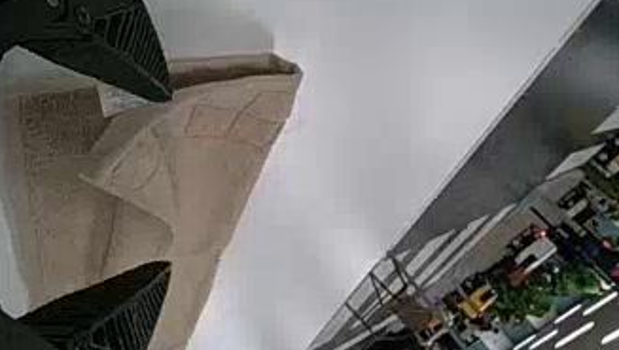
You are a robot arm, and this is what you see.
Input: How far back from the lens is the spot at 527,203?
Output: ~6.423 m
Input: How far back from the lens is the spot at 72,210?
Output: ~0.279 m
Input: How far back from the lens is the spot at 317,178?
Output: ~0.454 m
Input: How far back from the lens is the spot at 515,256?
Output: ~8.823 m
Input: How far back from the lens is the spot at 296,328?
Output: ~0.848 m
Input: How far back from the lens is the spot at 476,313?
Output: ~9.299 m
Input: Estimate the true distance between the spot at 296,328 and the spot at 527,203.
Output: ~6.596 m
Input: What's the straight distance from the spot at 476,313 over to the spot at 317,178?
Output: ~10.170 m
